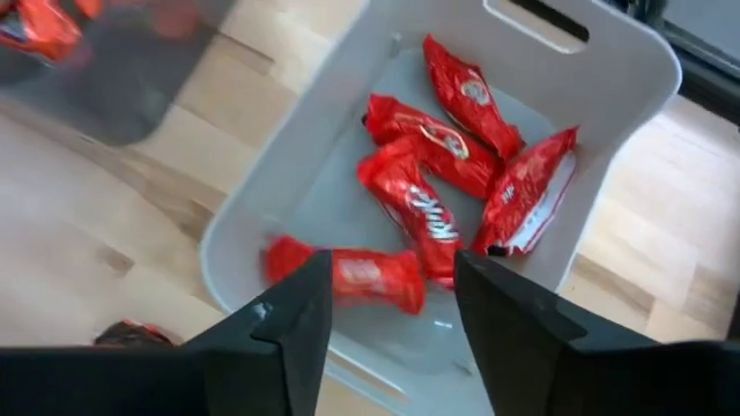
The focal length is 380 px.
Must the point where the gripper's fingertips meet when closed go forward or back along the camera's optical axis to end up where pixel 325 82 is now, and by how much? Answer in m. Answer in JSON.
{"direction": "forward", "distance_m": 0.052}

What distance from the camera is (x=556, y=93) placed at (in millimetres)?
215

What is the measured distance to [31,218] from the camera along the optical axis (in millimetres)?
205

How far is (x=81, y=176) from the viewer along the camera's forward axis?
0.212m

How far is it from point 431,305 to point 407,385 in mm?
44

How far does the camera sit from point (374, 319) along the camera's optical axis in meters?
0.208

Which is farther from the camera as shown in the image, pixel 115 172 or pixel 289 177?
pixel 115 172

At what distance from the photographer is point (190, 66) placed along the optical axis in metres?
0.229

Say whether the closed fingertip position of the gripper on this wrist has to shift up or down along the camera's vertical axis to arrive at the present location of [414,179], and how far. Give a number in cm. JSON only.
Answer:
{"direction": "up", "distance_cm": 3.2}

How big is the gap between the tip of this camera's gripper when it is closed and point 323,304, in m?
0.033

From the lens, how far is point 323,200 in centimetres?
21.8

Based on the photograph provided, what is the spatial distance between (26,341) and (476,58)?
0.956ft

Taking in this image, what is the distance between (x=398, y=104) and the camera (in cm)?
21.2

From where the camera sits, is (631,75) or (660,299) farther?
(660,299)

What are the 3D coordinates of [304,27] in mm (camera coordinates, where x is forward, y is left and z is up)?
(244, 41, 116)

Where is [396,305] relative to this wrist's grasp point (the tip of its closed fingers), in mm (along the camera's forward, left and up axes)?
(101, -5, -38)

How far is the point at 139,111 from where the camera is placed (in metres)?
0.198

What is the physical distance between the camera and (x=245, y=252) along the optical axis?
0.541 ft

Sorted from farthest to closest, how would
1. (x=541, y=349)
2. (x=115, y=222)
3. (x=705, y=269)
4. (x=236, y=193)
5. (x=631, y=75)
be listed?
(x=705, y=269)
(x=115, y=222)
(x=631, y=75)
(x=236, y=193)
(x=541, y=349)

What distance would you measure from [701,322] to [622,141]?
134 millimetres

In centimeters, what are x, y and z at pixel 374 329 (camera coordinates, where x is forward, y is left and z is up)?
(20.7, -0.3, -6.9)

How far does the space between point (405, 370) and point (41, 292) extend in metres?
0.198

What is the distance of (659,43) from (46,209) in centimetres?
31.9

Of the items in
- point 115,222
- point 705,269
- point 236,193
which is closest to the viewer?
point 236,193

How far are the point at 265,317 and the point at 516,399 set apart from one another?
5.2 cm

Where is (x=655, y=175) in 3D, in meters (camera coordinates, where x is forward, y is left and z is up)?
(0.244, -0.187, 0.020)

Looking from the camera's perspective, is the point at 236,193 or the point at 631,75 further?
the point at 631,75
